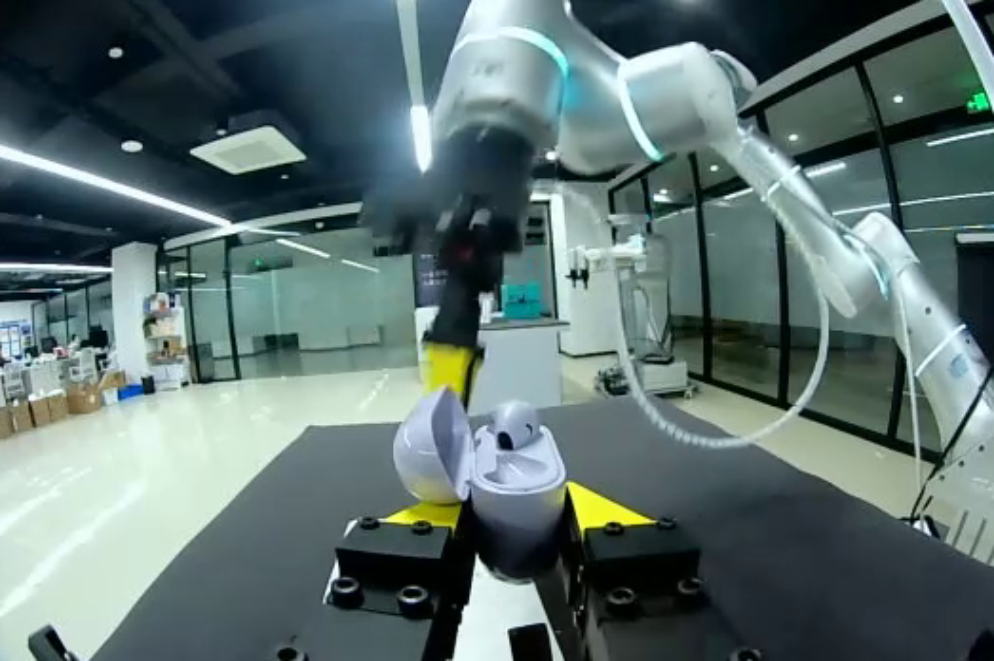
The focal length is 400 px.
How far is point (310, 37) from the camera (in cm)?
169.8
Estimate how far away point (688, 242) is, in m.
3.59
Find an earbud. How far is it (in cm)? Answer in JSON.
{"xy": [514, 420], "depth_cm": 12.8}
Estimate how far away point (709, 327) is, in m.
3.41
